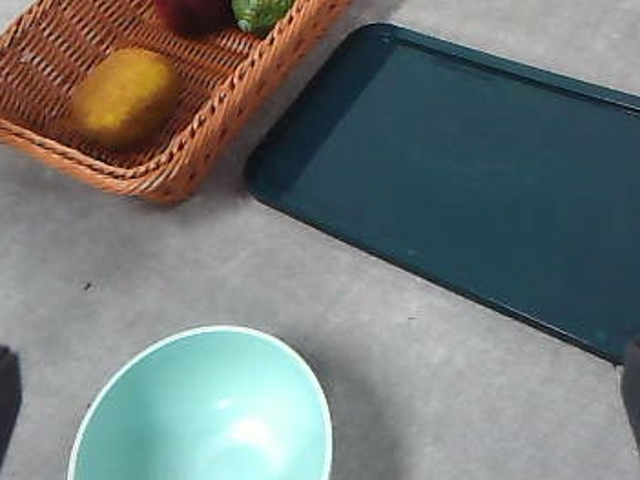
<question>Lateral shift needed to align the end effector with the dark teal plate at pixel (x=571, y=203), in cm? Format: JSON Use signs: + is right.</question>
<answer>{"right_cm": 13.9}</answer>
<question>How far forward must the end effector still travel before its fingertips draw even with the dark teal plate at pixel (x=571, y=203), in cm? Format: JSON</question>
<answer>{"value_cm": 31.6}</answer>
